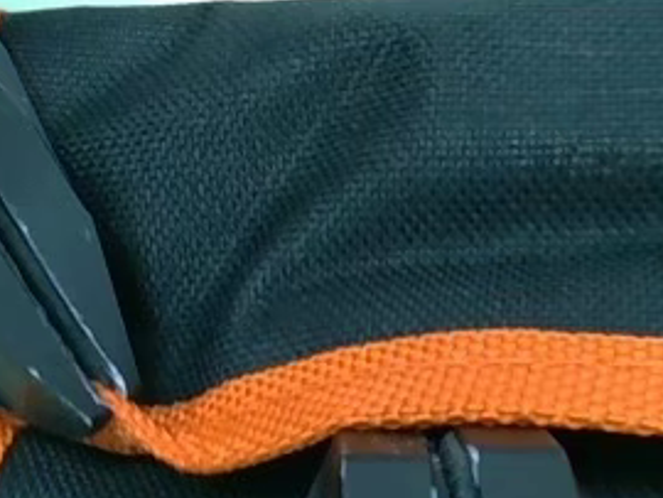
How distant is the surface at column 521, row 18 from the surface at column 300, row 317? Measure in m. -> About 0.049m.
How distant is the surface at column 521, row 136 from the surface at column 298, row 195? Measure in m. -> About 0.026m.
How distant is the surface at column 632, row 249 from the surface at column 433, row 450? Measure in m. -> About 0.038m.
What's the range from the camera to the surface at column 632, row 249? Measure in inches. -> About 4.2in.
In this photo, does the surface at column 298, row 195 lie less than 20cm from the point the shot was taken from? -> Yes.
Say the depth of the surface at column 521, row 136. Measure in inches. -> About 4.3in.
